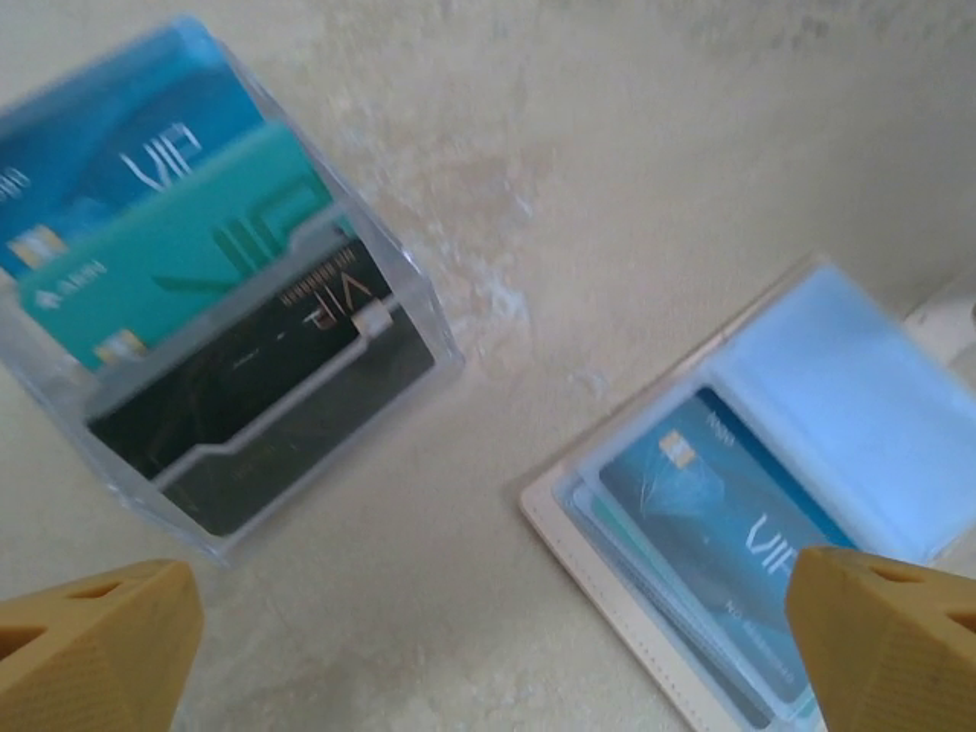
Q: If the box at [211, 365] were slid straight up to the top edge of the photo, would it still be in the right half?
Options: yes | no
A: no
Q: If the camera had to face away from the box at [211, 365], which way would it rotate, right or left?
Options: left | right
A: right
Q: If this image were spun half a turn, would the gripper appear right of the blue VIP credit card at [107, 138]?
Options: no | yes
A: no
